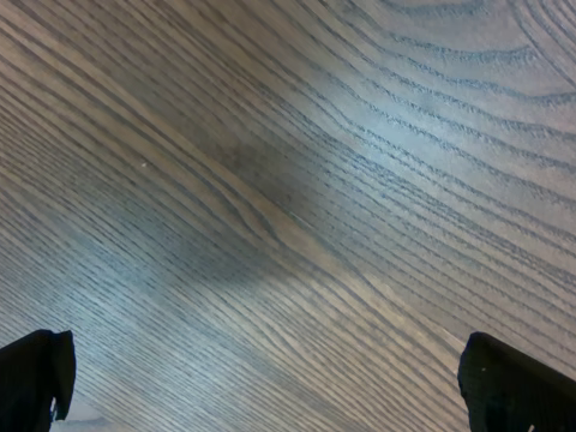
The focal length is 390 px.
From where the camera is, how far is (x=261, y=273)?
19.7 centimetres

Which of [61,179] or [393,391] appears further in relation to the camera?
[393,391]

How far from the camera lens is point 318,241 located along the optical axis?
0.20 m

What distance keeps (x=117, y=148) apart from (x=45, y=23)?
0.06 m

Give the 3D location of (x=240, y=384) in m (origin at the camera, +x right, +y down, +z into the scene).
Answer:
(-0.027, 0.094, 0.215)

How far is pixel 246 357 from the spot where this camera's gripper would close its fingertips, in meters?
0.12

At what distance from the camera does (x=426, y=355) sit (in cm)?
21.7

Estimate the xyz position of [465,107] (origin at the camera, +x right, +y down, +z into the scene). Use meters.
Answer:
(0.079, -0.049, 0.181)

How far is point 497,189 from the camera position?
193 millimetres

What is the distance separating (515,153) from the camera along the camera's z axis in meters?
0.19

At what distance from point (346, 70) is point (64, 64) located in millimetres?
125

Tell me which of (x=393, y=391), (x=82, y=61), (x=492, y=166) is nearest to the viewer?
(x=82, y=61)

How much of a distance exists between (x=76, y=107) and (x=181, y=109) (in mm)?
49

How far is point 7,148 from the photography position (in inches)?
6.79

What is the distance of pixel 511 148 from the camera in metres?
0.19

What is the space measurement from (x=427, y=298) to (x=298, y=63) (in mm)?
133

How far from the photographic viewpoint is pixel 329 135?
0.593ft

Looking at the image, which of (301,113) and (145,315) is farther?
(145,315)

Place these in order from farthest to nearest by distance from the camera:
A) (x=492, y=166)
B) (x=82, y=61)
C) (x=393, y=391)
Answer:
(x=393, y=391), (x=492, y=166), (x=82, y=61)

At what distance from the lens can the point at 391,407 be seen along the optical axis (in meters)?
0.23

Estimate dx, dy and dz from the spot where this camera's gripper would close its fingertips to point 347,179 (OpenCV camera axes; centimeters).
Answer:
(3.7, -5.1, 9.2)

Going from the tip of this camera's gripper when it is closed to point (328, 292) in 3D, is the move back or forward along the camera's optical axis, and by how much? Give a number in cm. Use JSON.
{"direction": "forward", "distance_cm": 10.8}

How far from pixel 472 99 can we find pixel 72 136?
0.18 m

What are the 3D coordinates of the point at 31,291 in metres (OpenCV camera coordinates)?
(-0.135, 0.040, 0.193)

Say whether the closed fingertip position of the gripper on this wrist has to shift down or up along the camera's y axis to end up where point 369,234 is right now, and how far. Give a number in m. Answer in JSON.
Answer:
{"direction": "up", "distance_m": 0.025}

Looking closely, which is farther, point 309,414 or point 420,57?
point 309,414

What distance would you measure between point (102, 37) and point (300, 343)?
0.581 ft
